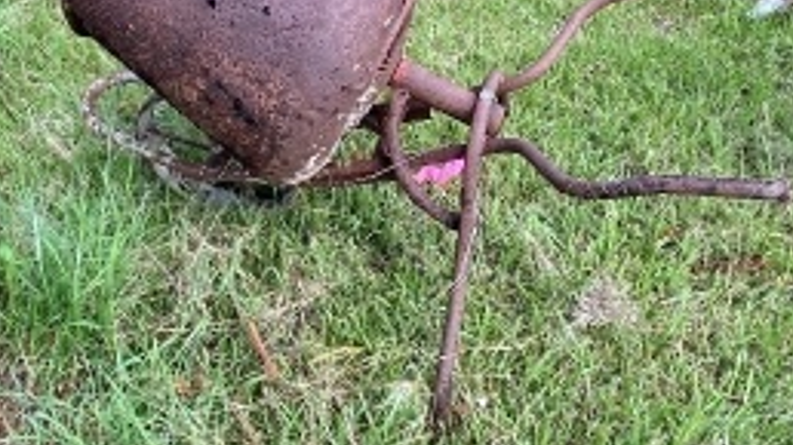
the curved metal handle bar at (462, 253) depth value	2.00 metres
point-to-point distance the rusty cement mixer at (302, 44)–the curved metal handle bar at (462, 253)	0.47 metres
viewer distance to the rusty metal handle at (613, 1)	2.27 metres
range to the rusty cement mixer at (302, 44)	1.88 metres
